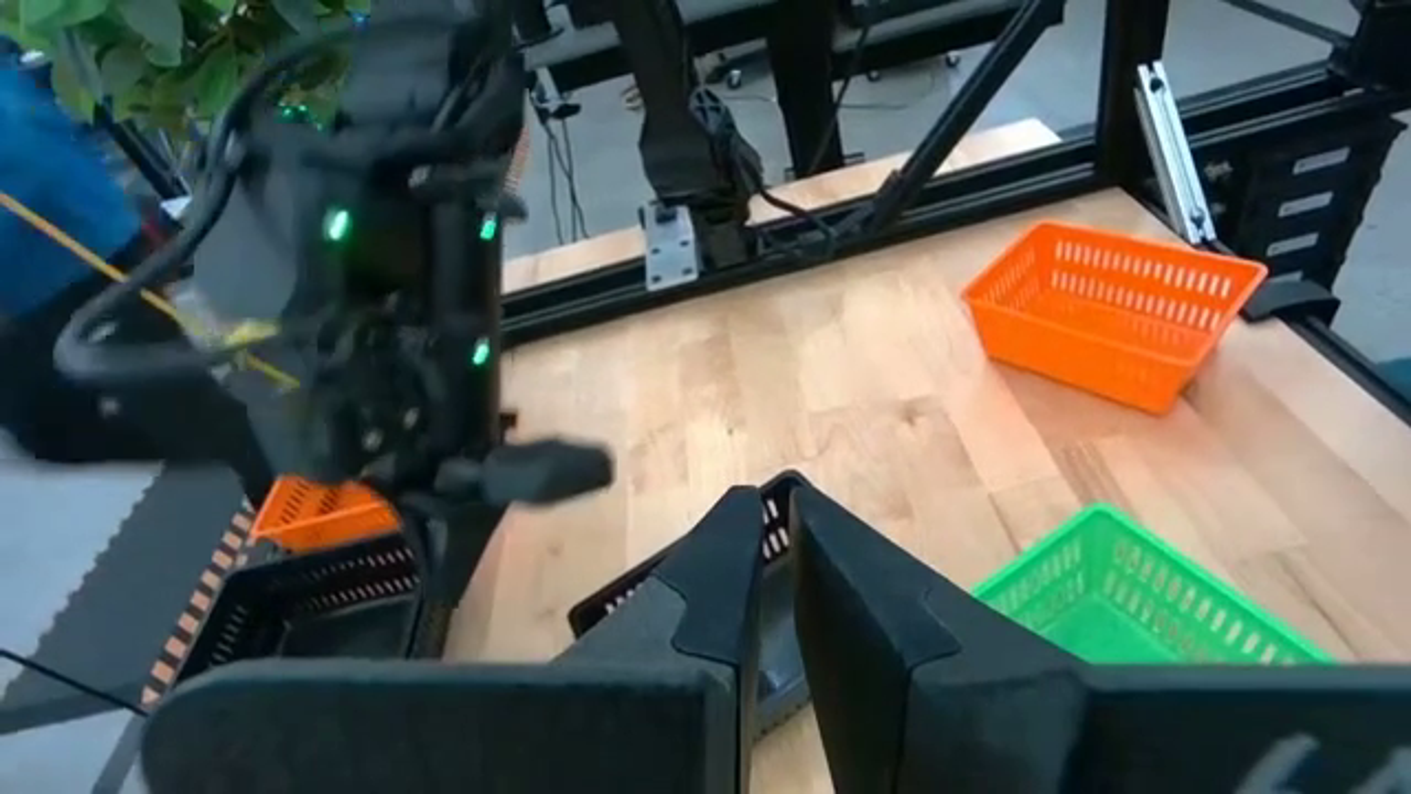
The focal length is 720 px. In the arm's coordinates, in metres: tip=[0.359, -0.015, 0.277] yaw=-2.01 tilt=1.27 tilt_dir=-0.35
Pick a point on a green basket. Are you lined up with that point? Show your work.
Green basket: at (1105, 592)
Spot straight below the gripper: below the picture
Error right in the picture ≈ 0.130 m
Error up in the picture ≈ 0.157 m
Picture right, in the arm's axes = (cos(yaw), sin(yaw)) = (cos(-2.01), sin(-2.01)) = (-0.425, -0.905)
Picture up, in the arm's axes = (-sin(yaw), cos(yaw)) = (0.905, -0.425)
Move = error right · picture right + error up · picture up = 0.130 · (-0.425, -0.905) + 0.157 · (0.905, -0.425) = (0.087, -0.184) m
Goal = tip + move = (0.359, -0.015) + (0.087, -0.184) = (0.446, -0.199) m
Length of the move = √(0.087² + (-0.184)²) = 0.204 m
Lined up (within 0.02 m)? 0.204 ≥ 0.02, so no
